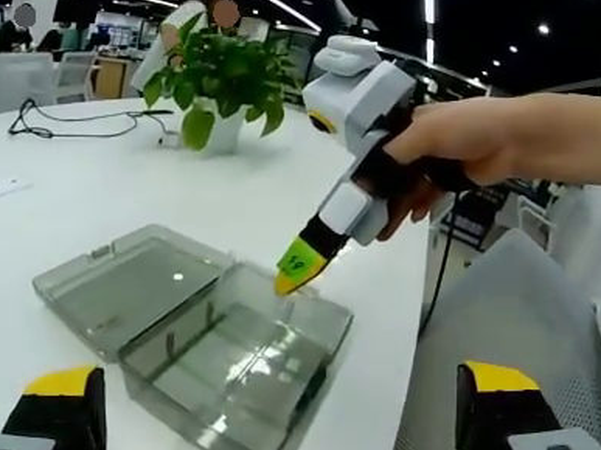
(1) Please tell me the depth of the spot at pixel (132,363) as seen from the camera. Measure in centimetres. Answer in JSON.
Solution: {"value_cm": 18}
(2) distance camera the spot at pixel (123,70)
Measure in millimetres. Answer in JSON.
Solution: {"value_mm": 3988}
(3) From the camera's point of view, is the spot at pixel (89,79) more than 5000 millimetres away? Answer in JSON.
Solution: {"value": false}
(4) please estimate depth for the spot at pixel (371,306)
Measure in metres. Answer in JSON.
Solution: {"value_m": 0.37}
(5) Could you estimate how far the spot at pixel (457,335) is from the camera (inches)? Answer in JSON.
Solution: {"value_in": 12}
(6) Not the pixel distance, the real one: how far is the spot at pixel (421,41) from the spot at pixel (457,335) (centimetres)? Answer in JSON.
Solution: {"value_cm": 575}
